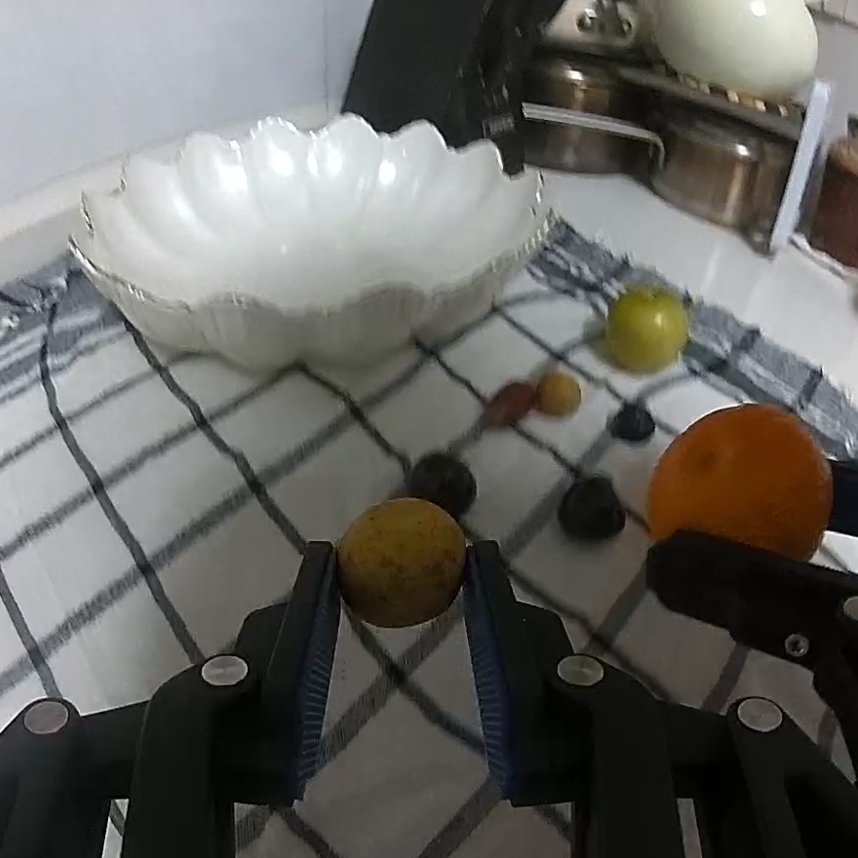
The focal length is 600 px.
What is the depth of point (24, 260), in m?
0.37
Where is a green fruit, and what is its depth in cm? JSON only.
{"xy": [648, 322], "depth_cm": 29.7}
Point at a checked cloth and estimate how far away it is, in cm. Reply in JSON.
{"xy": [25, 507], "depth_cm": 23.6}
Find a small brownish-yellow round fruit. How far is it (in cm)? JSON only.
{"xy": [405, 551], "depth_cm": 10.9}
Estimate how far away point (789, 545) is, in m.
0.11
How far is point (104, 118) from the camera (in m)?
0.38
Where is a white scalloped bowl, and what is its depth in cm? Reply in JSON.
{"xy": [339, 243], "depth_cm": 40.7}
